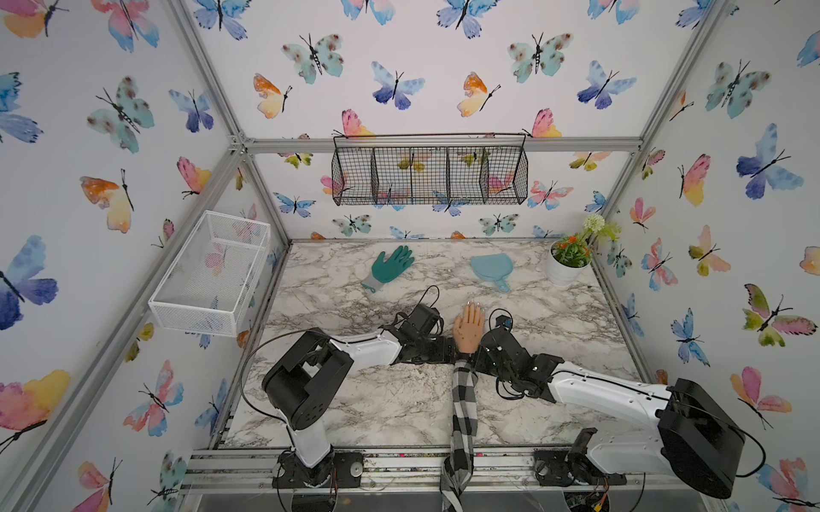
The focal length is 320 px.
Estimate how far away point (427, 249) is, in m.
1.21
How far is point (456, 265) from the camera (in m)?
1.16
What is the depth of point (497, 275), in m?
1.11
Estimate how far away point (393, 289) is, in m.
1.10
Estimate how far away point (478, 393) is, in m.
0.87
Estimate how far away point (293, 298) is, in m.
1.07
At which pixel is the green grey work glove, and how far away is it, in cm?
(383, 271), 113.5 cm
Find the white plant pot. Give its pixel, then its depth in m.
(569, 263), 1.028 m
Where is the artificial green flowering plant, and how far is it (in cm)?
(566, 250), 97.3 cm
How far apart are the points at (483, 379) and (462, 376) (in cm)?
9.0
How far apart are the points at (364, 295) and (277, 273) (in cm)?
36.7
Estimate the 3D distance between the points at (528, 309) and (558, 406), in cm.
31.0
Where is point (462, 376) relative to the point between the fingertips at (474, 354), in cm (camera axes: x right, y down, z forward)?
-3.5, 5.1, -2.8
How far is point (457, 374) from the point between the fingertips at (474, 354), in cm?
7.1
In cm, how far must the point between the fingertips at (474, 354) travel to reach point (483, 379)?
8.8
